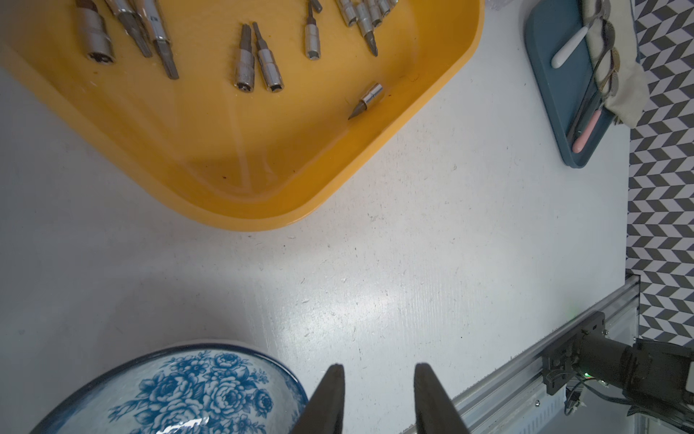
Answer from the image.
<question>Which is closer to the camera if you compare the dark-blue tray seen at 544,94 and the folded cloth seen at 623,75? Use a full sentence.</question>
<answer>Of the dark-blue tray seen at 544,94 and the folded cloth seen at 623,75, nearest the camera position is the dark-blue tray.</answer>
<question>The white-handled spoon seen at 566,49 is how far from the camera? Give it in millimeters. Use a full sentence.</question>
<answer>Relative to the camera, the white-handled spoon seen at 566,49 sits at a depth of 337 mm.</answer>
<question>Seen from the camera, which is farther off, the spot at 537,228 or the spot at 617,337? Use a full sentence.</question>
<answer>Of the two, the spot at 537,228 and the spot at 617,337, the farther is the spot at 617,337.</answer>
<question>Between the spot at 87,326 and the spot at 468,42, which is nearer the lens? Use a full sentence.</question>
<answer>Of the spot at 468,42 and the spot at 87,326, the shallower in depth is the spot at 87,326.</answer>
